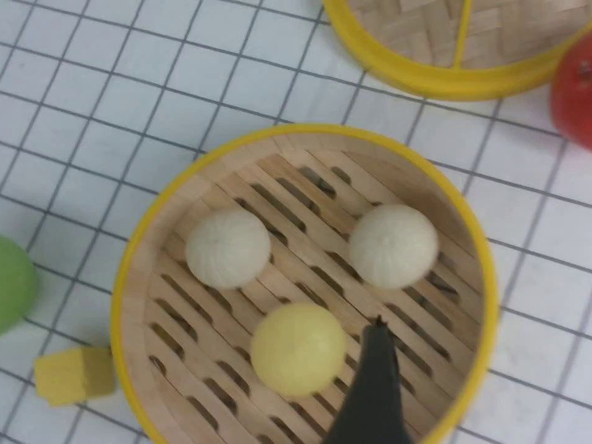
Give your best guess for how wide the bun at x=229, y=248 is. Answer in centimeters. Roughly 5.1 cm
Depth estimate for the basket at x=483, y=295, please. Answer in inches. Roughly 12.3 in
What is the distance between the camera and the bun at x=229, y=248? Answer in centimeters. Roughly 32.2 cm
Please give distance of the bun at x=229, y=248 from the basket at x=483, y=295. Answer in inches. Roughly 5.7 in
